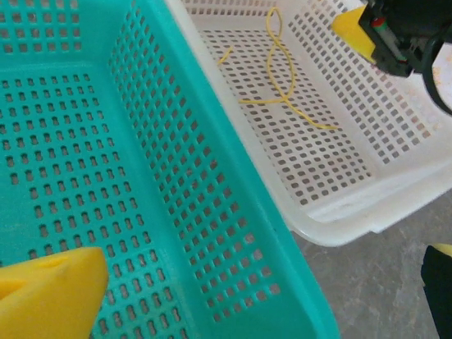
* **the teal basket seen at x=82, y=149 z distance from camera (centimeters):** 26.6
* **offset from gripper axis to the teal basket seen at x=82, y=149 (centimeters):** 15.0 to the left and 4.9 down
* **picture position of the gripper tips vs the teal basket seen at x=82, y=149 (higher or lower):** lower
